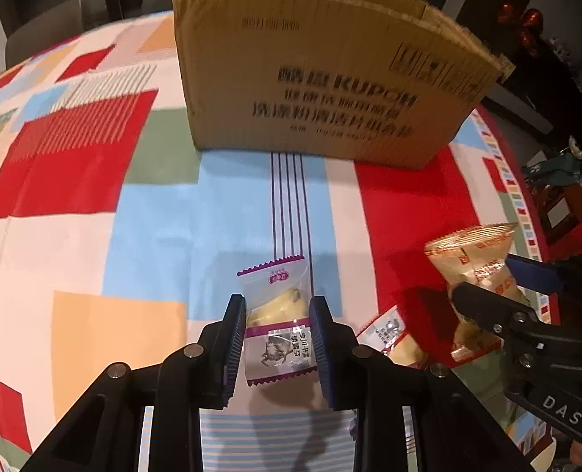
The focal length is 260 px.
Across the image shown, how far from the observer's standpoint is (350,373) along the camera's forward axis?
0.07m

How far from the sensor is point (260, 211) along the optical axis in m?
0.21

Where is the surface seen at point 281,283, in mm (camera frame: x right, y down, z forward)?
(-5, 24, 129)

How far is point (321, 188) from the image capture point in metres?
0.22

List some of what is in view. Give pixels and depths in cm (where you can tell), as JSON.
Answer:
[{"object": "bag", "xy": [477, 262], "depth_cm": 12.0}, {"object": "small clear packet", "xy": [278, 322]}]

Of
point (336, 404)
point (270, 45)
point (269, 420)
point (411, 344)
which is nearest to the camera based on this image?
point (336, 404)

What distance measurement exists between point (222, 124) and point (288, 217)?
0.304 ft

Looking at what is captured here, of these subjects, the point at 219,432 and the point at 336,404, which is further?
the point at 219,432

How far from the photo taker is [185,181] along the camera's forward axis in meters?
0.21

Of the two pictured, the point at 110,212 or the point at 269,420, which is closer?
the point at 269,420

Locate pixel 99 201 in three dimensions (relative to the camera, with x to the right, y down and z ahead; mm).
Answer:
(-171, -31, 186)

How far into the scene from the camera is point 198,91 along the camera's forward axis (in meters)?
0.15

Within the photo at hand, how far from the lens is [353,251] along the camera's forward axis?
0.672ft

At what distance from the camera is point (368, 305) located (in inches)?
7.45

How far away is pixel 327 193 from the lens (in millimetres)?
223

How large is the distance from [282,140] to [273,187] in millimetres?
42

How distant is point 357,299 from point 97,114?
348mm

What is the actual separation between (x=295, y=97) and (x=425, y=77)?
9.6cm
